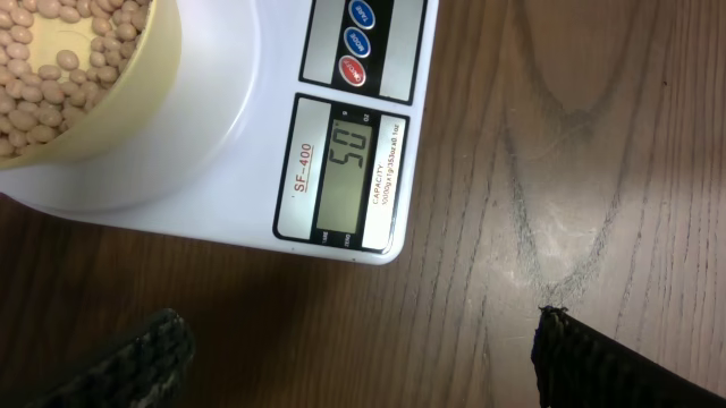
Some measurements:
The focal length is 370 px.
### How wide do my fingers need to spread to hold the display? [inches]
roughly 0.7 inches

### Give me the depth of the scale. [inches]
roughly 6.6 inches

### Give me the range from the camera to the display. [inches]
roughly 6.9 inches

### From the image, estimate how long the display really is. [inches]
roughly 2.0 inches

